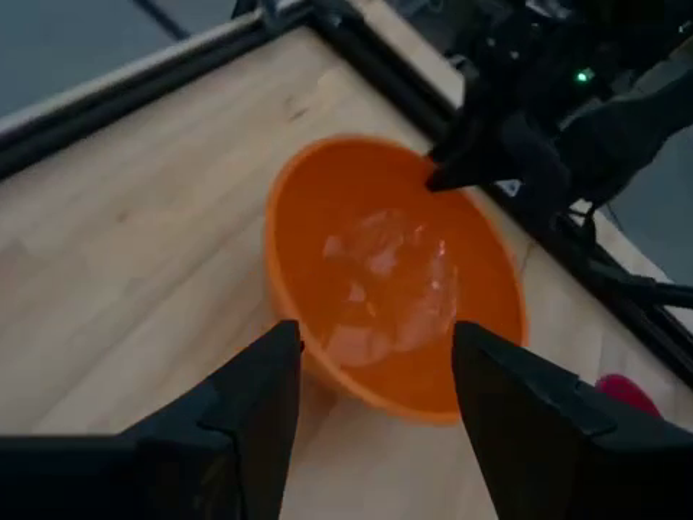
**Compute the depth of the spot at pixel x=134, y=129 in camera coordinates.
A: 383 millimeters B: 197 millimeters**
A: 383 millimeters

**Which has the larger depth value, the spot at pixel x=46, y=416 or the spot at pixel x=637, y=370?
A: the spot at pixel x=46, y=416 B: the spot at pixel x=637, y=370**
B: the spot at pixel x=637, y=370

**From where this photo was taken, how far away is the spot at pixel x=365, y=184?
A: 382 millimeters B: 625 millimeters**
A: 382 millimeters

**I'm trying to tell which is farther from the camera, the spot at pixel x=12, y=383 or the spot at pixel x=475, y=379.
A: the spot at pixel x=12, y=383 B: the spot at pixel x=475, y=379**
A: the spot at pixel x=12, y=383

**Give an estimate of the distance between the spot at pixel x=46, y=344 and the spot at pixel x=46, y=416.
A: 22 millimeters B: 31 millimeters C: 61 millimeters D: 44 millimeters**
D: 44 millimeters

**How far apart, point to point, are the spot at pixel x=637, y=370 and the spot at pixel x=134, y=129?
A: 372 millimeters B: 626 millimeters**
B: 626 millimeters

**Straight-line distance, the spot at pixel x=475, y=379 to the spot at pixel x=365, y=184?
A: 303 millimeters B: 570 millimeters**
A: 303 millimeters

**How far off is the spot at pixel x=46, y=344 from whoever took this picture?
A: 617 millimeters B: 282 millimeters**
B: 282 millimeters

